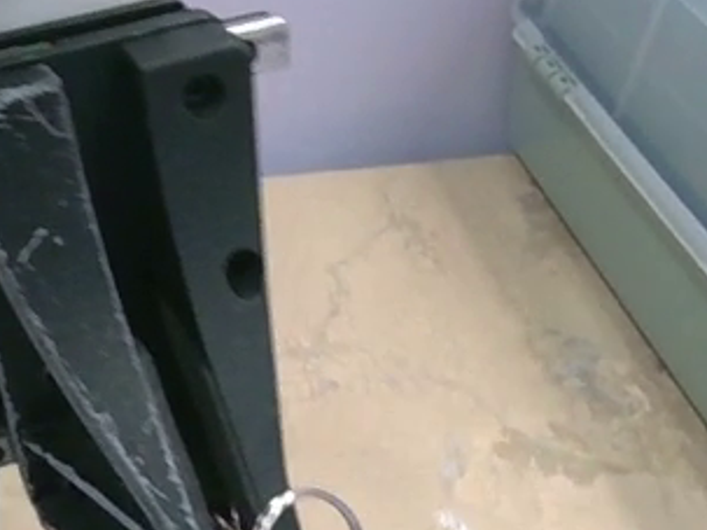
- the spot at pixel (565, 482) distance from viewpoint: 0.584 m.
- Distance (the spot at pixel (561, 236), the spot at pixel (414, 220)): 0.101 m.
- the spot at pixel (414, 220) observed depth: 0.753 m.
